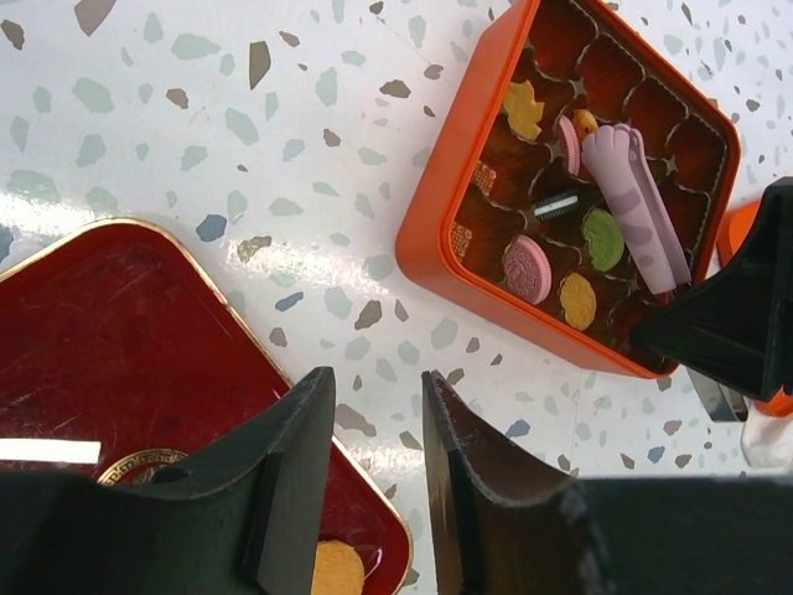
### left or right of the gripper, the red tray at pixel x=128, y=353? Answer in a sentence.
The answer is left.

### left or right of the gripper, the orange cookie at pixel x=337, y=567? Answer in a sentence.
The answer is left.

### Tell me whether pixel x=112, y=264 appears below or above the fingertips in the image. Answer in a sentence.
In the image, pixel x=112, y=264 is above the fingertips.

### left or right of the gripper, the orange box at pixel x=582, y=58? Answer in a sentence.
The answer is right.

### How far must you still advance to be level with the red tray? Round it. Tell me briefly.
Estimated 5 cm.

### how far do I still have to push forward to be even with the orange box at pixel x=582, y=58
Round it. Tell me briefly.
Something like 22 cm.

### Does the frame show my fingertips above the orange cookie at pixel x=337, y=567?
Yes.

